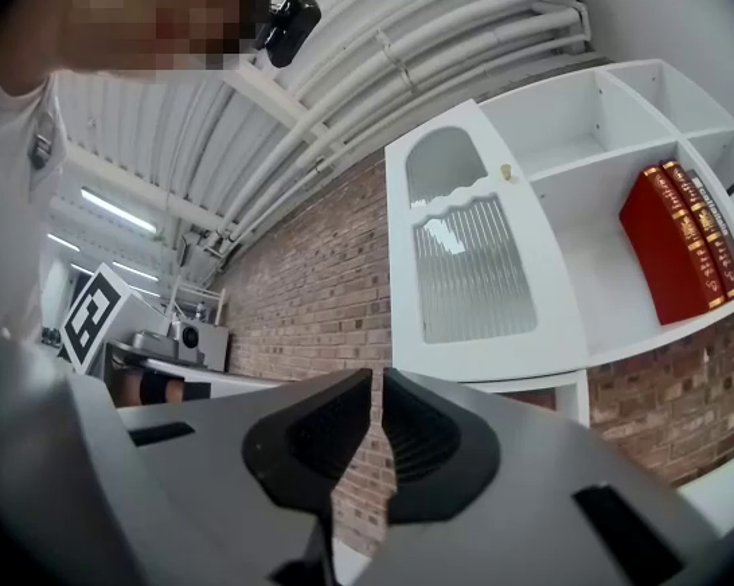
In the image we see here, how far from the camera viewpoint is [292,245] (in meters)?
1.52

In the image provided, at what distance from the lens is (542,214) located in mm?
234

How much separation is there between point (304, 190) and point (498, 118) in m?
1.46

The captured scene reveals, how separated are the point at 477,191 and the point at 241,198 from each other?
6.322 ft

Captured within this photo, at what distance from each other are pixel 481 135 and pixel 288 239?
1576 mm

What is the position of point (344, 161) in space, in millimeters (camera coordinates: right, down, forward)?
(-170, -924, 1263)

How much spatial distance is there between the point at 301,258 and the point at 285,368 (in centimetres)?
71.8

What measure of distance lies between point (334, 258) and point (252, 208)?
1.26 metres

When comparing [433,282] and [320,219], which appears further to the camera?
[320,219]

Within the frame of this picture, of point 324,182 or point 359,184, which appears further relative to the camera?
point 324,182

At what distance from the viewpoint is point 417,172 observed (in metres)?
0.43

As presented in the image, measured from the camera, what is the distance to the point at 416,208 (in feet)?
1.33

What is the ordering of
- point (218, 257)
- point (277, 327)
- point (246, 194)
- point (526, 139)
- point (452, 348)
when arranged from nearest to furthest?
point (452, 348)
point (526, 139)
point (277, 327)
point (246, 194)
point (218, 257)

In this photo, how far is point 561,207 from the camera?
0.31m

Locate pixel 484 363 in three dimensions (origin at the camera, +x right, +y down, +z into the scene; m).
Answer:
(0.171, 0.108, 0.267)

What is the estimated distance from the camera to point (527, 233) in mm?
248

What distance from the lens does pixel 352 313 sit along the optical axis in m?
0.91

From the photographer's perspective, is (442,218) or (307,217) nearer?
(442,218)

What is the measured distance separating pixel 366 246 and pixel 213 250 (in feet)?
9.17

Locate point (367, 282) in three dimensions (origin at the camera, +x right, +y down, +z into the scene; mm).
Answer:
(3, -44, 898)

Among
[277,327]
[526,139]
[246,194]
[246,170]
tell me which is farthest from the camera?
[246,170]

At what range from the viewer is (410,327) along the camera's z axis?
356 millimetres

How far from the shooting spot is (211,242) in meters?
2.25
